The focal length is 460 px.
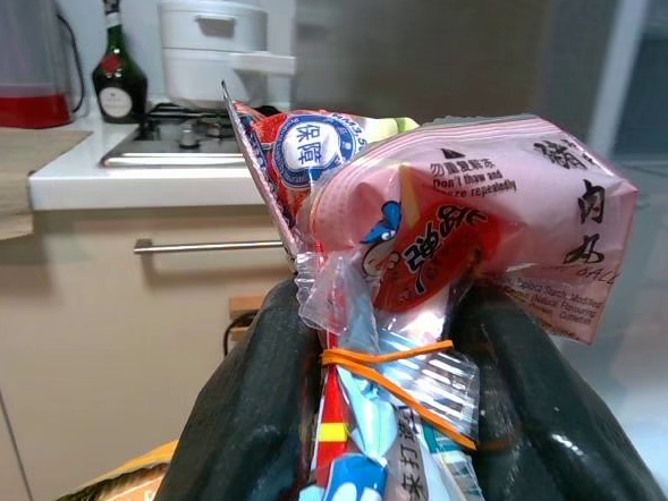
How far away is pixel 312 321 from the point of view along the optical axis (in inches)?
2.76

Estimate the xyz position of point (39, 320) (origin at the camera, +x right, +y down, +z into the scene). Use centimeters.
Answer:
(-35.9, 8.5, 56.9)

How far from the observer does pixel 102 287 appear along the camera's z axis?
0.570 m

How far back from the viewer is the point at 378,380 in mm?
66

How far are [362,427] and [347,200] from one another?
0.106ft

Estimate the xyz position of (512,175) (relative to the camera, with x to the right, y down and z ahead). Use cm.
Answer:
(2.8, -1.2, 7.1)

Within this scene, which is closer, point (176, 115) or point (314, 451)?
point (314, 451)

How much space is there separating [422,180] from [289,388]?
35 mm

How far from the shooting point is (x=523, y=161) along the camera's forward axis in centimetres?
7.3

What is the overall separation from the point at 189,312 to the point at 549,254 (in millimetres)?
581

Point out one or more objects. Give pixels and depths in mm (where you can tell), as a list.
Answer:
- orange rubber band (402,393)
- crinkly pink-and-red plastic snack packet (456,227): 73 mm

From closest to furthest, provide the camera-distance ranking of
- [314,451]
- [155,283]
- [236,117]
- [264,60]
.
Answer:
[314,451] → [236,117] → [155,283] → [264,60]

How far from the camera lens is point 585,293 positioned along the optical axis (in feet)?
0.282

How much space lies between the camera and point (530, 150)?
0.250 feet

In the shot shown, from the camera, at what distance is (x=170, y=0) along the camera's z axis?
766mm

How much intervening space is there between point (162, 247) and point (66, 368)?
0.710 feet

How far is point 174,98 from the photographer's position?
823 millimetres

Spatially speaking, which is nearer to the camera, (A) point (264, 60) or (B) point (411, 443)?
(B) point (411, 443)
